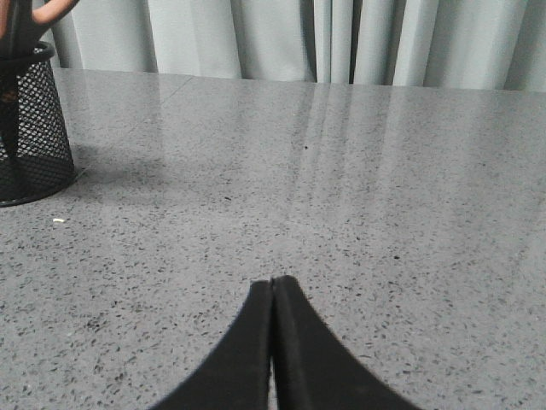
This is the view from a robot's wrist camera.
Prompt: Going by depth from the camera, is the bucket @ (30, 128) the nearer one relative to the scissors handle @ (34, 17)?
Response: nope

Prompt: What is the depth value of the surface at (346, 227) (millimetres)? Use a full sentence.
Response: Measured from the camera, the surface at (346, 227) is 279 mm away.

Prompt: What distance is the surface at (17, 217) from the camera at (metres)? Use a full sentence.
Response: The distance from the camera to the surface at (17, 217) is 0.281 m.

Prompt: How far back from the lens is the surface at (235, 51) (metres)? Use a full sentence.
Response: Along the camera's viewing axis, the surface at (235, 51) is 0.620 m out.

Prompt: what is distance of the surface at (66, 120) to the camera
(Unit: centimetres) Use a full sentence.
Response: Looking through the camera, the surface at (66, 120) is about 45.0 cm away.

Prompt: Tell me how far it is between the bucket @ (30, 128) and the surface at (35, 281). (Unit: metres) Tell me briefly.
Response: Straight-line distance, the bucket @ (30, 128) to the surface at (35, 281): 0.115 m.

